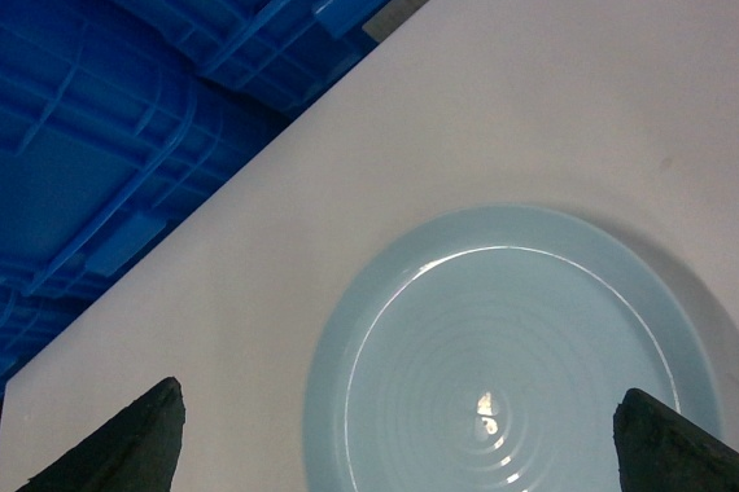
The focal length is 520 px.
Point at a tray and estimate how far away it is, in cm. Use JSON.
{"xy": [511, 400], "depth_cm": 22.5}
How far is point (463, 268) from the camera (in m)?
0.258
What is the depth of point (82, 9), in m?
0.337
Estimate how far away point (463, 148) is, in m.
0.280
